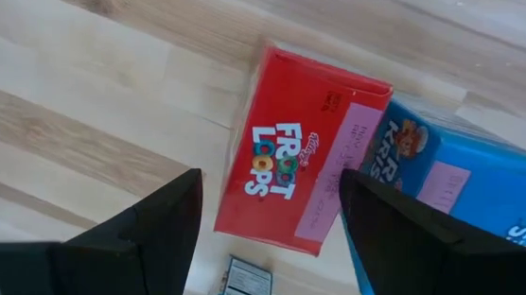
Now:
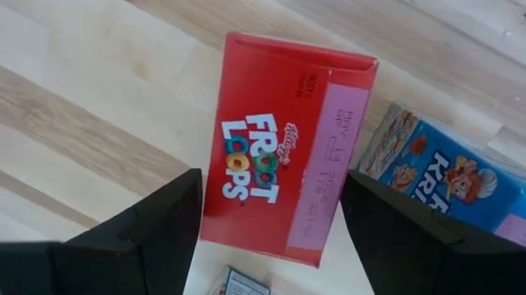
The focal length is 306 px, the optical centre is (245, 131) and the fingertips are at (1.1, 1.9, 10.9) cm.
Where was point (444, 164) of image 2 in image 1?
[395, 128]
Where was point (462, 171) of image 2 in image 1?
[407, 132]
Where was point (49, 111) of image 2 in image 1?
[47, 126]
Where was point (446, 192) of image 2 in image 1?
[396, 153]
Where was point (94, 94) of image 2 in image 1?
[85, 106]
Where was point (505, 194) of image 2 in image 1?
[432, 144]
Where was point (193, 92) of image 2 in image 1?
[177, 95]
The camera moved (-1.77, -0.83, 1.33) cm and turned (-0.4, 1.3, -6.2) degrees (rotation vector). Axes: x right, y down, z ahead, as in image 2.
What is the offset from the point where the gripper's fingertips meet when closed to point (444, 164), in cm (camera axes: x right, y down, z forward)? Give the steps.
Same point in image 1: (395, 128)
Lens distortion: small
With the camera's turn undone = (395, 128) rotated by (0.4, -1.3, 6.2) degrees = (386, 142)
Parallax in x = 386 - 444 = -58 px
Pixels from centre = 386 - 245 = 141 px
Depth = (focal length · move right - pixels from centre · move ahead) / parallax = (306 · (-1.77) - 141 · 1.33) / (-58) = (-541.62 - 187.53) / (-58) = -729.15 / (-58) = 12.6 cm
Right of the camera = (x - centre x) · depth / focal length = (444 - 245) · 12.6 / 306 = 8.2 cm
Down from the camera = (y - centre y) · depth / focal length = (164 - 131) · 12.6 / 306 = 1.4 cm
From the fingertips = (right, down, depth) - fingertips = (8.2, 1.4, 12.6) - (1.1, 1.9, 10.9) = (7.1, -0.5, 1.7) cm
Between the fingers? no
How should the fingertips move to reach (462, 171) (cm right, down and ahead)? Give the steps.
Same point in image 1: (407, 132)
Lens distortion: small
With the camera's turn undone = (407, 132) rotated by (0.4, -1.3, 6.2) degrees = (397, 147)
Parallax in x = 397 - 462 = -65 px
Pixels from centre = 397 - 245 = 152 px
Depth = (focal length · move right - pixels from centre · move ahead) / parallax = (306 · (-1.77) - 152 · 1.33) / (-65) = (-541.62 - 202.16) / (-65) = -743.78 / (-65) = 11.4 cm
Right of the camera = (x - centre x) · depth / focal length = (462 - 245) · 11.4 / 306 = 8.1 cm
Down from the camera = (y - centre y) · depth / focal length = (171 - 131) · 11.4 / 306 = 1.5 cm
From the fingertips = (right, down, depth) - fingertips = (8.1, 1.5, 11.4) - (1.1, 1.9, 10.9) = (7.0, -0.4, 0.5) cm
Between the fingers? no
